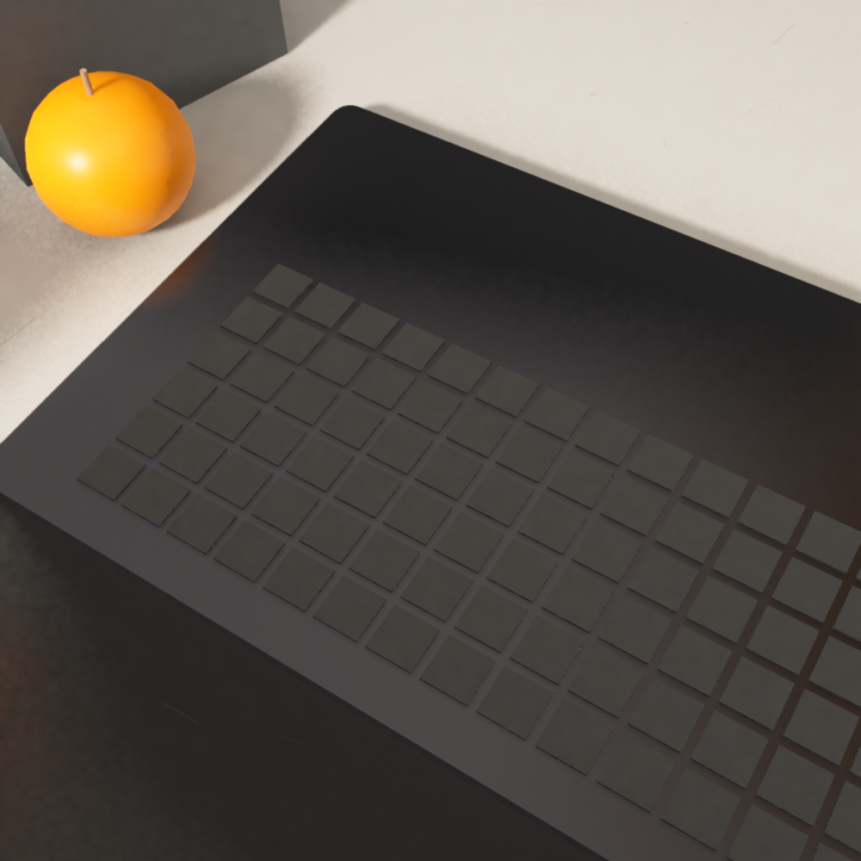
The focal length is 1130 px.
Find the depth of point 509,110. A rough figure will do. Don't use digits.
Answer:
forty-nine centimetres
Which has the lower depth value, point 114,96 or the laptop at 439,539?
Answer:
the laptop at 439,539
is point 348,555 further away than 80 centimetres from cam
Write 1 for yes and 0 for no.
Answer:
0
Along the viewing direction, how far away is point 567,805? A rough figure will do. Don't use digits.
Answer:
thirty centimetres
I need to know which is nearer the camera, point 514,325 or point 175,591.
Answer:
point 175,591
